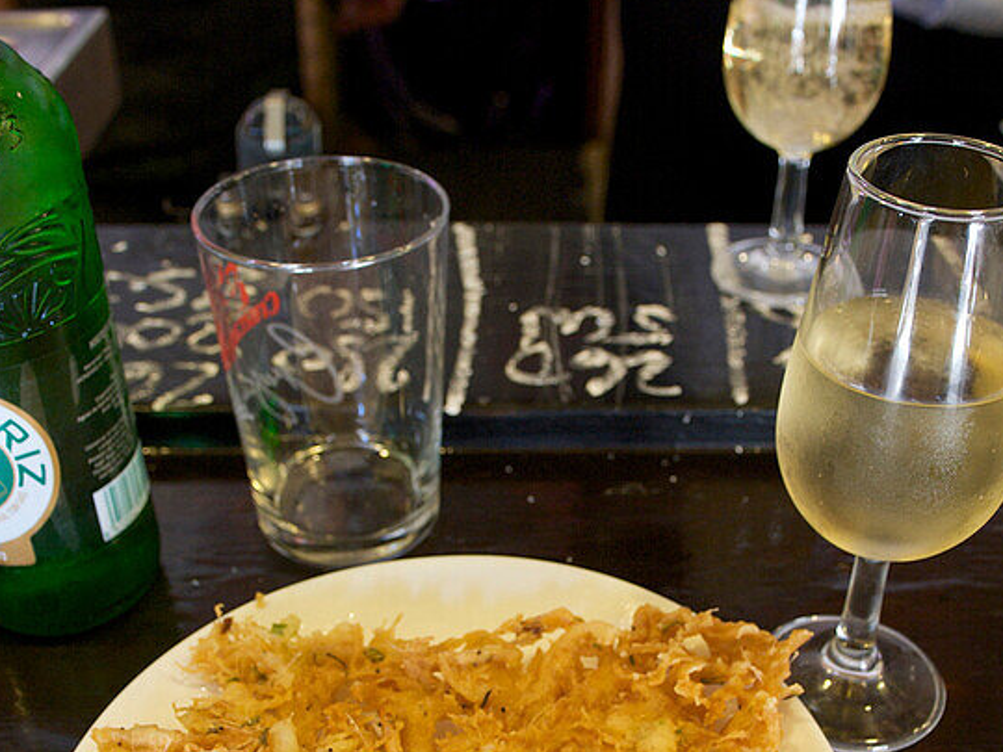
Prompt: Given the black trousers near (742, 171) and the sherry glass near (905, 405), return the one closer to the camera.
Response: sherry glass

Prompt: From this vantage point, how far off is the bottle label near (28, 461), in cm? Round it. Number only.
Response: 47

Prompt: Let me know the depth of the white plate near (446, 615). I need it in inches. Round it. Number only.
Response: 20

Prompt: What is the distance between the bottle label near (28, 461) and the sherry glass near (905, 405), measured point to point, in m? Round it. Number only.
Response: 0.24

